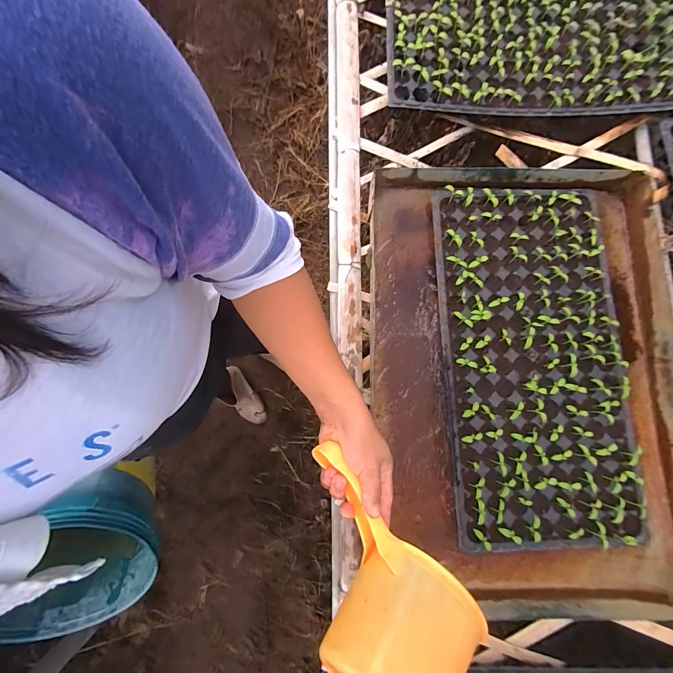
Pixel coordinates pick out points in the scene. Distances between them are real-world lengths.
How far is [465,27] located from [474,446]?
854 millimetres

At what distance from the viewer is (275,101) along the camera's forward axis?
1.70 m

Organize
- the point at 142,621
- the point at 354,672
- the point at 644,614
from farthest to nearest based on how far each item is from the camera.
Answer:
1. the point at 142,621
2. the point at 644,614
3. the point at 354,672

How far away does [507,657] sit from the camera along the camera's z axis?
55.2cm

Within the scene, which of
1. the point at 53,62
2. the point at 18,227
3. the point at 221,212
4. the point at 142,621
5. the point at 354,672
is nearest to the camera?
the point at 53,62

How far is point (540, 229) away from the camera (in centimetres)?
63.6

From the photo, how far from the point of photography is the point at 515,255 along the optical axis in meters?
0.62

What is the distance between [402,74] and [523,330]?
0.57 metres

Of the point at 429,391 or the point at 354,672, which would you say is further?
the point at 429,391

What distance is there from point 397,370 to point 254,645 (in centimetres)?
144.8

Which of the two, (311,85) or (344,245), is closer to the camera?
(344,245)

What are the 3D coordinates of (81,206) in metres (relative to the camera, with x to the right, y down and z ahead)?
(-0.099, -0.051, 0.130)

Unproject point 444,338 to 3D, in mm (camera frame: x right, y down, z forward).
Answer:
(193, 4, 599)

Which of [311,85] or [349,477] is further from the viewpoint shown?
[311,85]

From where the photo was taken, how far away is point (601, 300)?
24.27 inches

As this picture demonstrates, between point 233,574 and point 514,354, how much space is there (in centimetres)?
142.5

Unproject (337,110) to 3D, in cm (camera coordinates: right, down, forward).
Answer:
(0.1, -46.8, 69.3)

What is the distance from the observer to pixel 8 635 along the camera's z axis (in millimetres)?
654

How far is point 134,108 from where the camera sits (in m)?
0.13

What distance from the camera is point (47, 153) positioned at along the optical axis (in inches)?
4.39

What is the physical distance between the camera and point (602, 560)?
57.7cm

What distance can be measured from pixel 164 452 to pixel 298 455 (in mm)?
556

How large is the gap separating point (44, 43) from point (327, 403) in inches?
14.11
